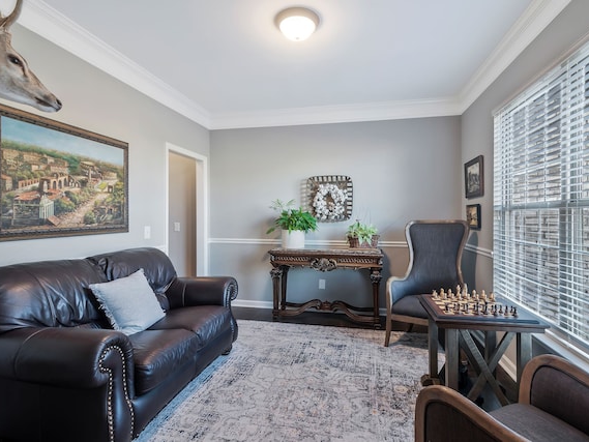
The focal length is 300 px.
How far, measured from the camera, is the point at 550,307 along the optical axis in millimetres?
1816

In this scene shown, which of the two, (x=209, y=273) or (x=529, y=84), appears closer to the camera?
(x=529, y=84)

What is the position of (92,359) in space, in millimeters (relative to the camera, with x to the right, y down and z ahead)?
(-896, 618, 1370)

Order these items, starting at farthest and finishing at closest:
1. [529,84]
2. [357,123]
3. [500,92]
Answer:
[357,123] → [500,92] → [529,84]

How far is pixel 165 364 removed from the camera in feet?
5.66

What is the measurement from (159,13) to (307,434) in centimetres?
279

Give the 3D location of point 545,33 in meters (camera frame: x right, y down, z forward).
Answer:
(1.61, -1.20, 1.88)

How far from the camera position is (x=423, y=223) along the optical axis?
3.10 meters

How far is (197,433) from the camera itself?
172cm

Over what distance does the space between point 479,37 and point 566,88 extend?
875 mm

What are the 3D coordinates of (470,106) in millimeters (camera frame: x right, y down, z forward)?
(1902, -1240, 3181)

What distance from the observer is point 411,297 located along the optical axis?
2.85m

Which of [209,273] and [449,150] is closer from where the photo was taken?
[449,150]

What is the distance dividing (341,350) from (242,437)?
4.21 ft

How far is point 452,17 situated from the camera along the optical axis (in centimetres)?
202

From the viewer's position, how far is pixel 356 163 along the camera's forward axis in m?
3.80

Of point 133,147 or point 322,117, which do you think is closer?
point 133,147

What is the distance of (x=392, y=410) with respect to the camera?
188 centimetres

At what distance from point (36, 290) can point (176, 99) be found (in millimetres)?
2449

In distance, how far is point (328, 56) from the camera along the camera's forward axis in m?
2.55

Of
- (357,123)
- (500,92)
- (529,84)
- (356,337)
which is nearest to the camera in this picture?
(529,84)

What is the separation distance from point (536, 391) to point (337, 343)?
1.86 meters

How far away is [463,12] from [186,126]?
301 cm
